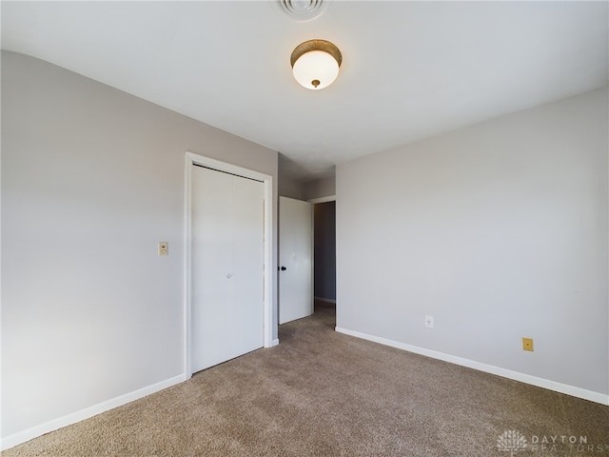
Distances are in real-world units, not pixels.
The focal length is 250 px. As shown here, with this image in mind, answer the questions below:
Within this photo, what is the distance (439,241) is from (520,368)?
4.25 ft

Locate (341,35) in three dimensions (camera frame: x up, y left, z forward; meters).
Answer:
(1.12, -0.21, 1.45)

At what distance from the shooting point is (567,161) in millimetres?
2059

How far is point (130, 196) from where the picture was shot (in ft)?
6.51

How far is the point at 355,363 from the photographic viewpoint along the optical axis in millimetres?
2574

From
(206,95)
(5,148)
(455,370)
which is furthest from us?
(455,370)

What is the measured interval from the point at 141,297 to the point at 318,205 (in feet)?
14.7

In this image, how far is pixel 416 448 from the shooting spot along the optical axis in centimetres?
149

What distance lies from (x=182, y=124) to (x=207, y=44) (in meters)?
0.97

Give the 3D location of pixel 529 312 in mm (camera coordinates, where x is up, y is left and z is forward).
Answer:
(-735, -1965, 2174)

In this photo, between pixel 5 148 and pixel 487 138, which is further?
pixel 487 138

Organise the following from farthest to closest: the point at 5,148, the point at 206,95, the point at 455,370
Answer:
the point at 455,370, the point at 206,95, the point at 5,148

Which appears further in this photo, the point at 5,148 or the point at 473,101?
the point at 473,101

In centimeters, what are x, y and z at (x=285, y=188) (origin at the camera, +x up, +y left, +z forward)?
(73, 34, 451)

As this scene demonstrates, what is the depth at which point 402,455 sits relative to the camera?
1.44 meters

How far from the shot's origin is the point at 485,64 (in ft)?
5.47

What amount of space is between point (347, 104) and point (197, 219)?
1.76 metres

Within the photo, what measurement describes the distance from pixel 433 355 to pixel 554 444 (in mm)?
1188

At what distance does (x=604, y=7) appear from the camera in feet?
4.21

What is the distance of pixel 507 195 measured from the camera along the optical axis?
2.31m

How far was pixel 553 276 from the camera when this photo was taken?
208 centimetres

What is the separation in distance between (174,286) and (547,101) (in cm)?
358

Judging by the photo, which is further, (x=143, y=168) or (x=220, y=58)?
(x=143, y=168)
